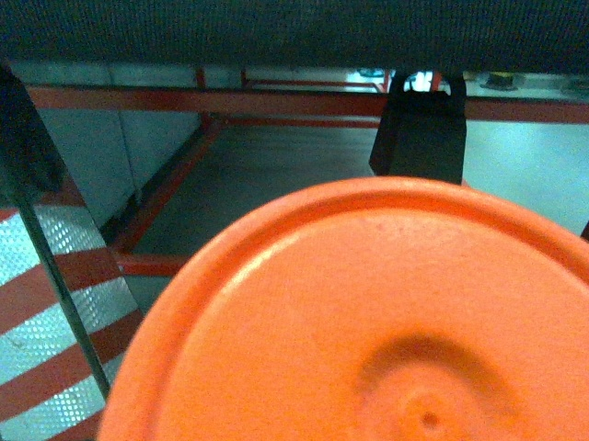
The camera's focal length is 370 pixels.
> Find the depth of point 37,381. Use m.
About 0.515 meters
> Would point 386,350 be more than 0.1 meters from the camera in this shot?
No
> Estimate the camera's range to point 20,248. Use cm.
About 44.0 centimeters
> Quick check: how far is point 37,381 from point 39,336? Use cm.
About 8.0 centimeters
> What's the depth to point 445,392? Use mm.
About 61 millimeters
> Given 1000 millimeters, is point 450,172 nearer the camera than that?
Yes
